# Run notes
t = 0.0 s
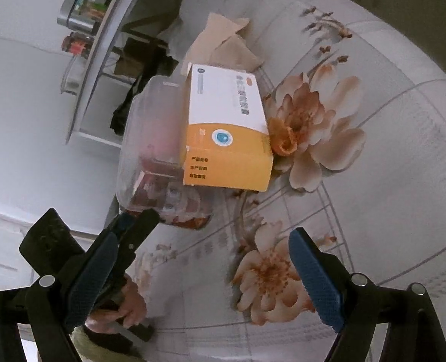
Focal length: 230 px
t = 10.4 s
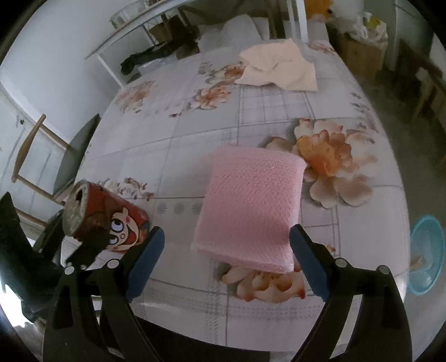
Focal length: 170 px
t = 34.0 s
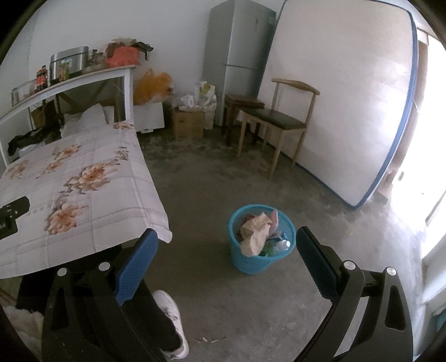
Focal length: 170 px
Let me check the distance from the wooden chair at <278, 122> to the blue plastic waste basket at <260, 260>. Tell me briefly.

My estimate is 852 mm.

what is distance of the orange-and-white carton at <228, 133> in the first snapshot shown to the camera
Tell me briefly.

Close to 188 mm.

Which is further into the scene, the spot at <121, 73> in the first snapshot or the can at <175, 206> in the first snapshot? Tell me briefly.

The more distant is the spot at <121, 73> in the first snapshot.

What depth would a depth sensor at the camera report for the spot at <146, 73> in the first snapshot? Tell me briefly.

That's 1073 mm.

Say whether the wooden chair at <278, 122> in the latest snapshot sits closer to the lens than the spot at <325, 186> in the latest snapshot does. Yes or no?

Yes.

